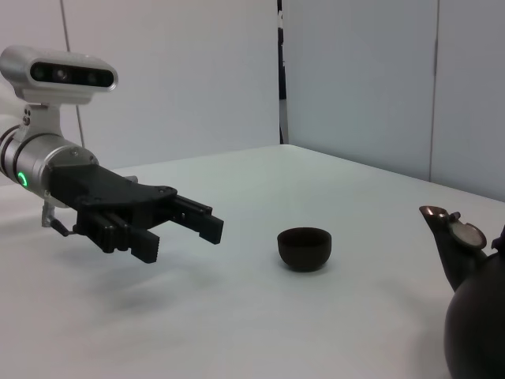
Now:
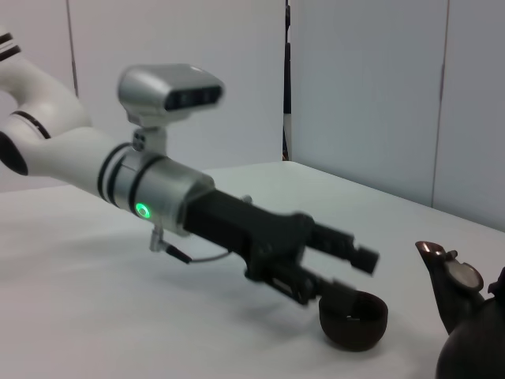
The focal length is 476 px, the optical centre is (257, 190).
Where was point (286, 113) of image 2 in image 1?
[280, 96]
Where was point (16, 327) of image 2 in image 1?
[31, 311]
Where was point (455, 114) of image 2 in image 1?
[449, 87]
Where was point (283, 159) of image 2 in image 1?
[280, 142]
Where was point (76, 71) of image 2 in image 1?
hidden
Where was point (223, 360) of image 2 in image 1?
[237, 331]
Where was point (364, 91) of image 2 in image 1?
[358, 71]
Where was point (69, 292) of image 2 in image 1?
[80, 276]
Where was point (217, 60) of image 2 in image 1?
[209, 46]
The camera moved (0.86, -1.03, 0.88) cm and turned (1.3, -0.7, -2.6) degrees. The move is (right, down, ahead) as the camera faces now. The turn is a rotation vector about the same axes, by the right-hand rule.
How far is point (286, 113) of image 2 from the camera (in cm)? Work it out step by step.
Same point in image 1: (280, 96)
Lens distortion: small
With the camera's turn undone = (280, 96) rotated by (-1.3, 0.7, 2.6) degrees = (290, 108)
Shift in y = 108 - 113 = -5 px, too small to triangulate
Depth ~ 102.9 cm
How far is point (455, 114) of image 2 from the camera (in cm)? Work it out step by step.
Same point in image 1: (449, 87)
Lens distortion: small
With the camera's turn undone = (449, 87) rotated by (-1.3, 0.7, 2.6) degrees = (459, 107)
Shift in y = 107 - 114 = -7 px, too small to triangulate
Depth ~ 65.0 cm
